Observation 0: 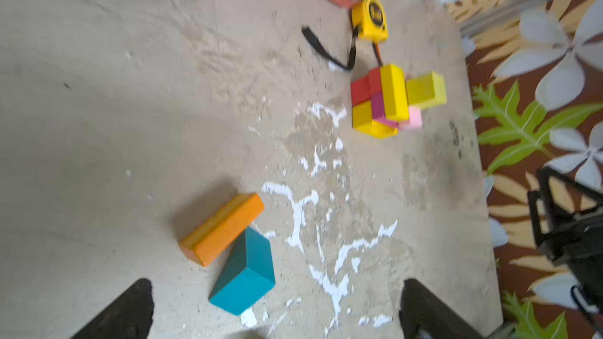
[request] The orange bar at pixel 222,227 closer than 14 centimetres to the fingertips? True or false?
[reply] True.
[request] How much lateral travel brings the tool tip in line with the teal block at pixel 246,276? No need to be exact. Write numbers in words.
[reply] Left by two centimetres.
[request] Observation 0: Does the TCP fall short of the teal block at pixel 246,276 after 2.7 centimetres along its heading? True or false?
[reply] True.
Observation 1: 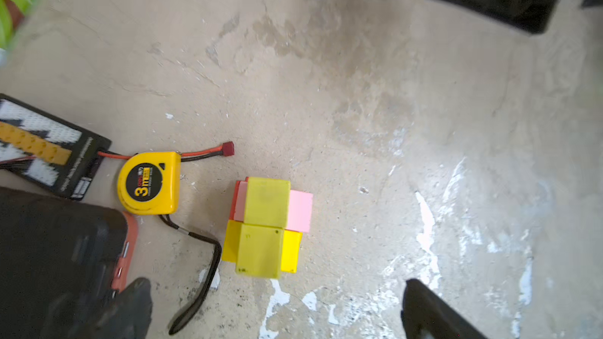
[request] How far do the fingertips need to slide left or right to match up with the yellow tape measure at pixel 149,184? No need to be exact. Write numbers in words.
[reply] Left by twelve centimetres.
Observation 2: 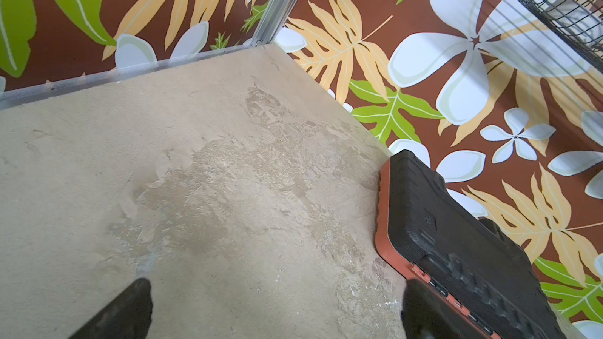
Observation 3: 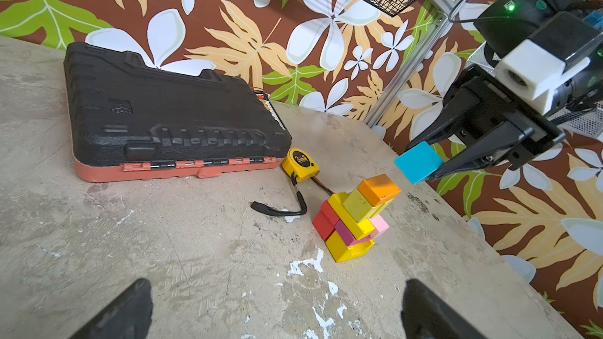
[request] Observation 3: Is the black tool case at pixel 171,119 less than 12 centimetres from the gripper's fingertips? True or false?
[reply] False.
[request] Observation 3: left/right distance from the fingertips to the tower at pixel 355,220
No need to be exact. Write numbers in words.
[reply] Right by ten centimetres.
